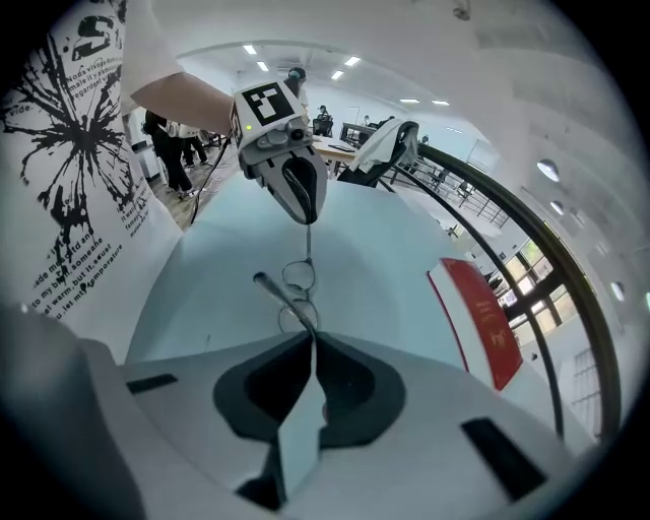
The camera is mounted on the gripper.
Q: Is it pixel <452, 196> or the lenses near <298, 273> that's closer to the camera?
(1) pixel <452, 196>
(2) the lenses near <298, 273>
A: (2)
Q: What's the distance to pixel <226, 304> from the camera position?
(1) 172.6 centimeters
(2) 83.5 centimeters
(3) 40.4 centimeters
(4) 19.6 centimeters
A: (4)
Q: If you measured straight from the lenses near <298, 273> to pixel <379, 237> with a ruler, what would you get?
(1) 134.2 centimeters
(2) 23.3 centimeters
(3) 74.9 centimeters
(4) 41.8 centimeters
A: (2)
Q: Quick one: depth of pixel <442, 211>?
(1) 527.6 centimeters
(2) 189.7 centimeters
(3) 113.7 centimeters
(4) 316.4 centimeters
A: (4)
Q: Out of pixel <343, 147> and pixel <347, 351>, which one is the farther away?
(1) pixel <343, 147>
(2) pixel <347, 351>
A: (1)
Q: Give me the depth of pixel <324, 182>.
(1) 12.7 centimeters
(2) 21.5 centimeters
(3) 36.4 centimeters
A: (2)
